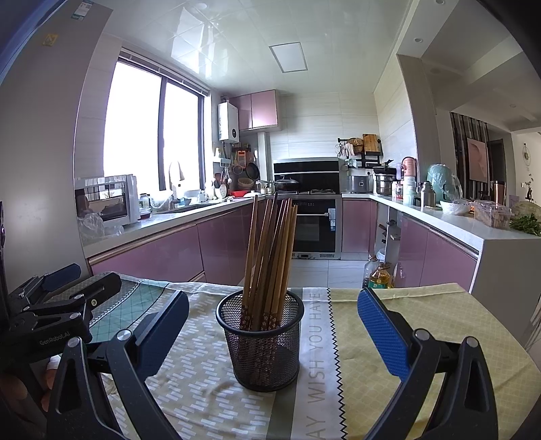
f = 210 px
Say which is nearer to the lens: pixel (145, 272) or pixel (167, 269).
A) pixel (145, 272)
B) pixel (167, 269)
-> A)
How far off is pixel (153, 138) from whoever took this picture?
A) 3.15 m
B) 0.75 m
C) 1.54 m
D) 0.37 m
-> C)
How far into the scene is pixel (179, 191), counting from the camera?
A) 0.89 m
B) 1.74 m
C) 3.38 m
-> B)
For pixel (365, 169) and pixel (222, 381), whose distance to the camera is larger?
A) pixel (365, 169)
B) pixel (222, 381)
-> A)
